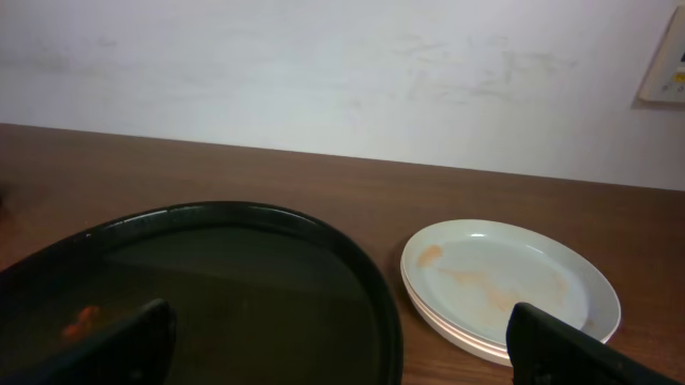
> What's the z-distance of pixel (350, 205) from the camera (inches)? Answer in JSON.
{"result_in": 19.2}
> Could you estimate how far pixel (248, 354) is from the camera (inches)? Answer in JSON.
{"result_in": 10.7}
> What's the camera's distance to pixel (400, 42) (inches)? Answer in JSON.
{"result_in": 21.1}
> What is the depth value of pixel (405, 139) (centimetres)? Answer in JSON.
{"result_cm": 60.8}
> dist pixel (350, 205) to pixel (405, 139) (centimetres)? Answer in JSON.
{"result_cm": 19.2}
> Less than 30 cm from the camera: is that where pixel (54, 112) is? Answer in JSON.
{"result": false}
